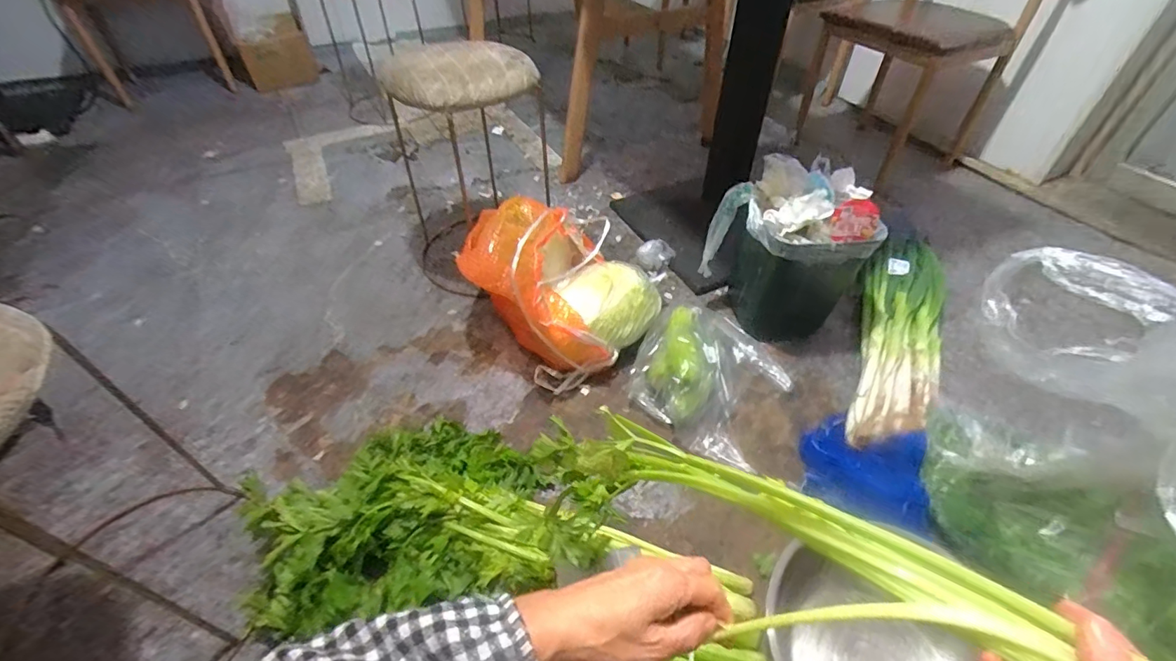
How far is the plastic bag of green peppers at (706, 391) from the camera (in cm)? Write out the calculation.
Opposite edges: (653, 326), (789, 391)
Physical span ≈ 28.9 cm
Apparent span = √((789 - 653)² + (391 - 326)²) = 151 px
Focal length ≈ 500 px
Distance from the camera = focal length × physical span / apparent span = 500 × 28.9 / 151 = 95.7 cm
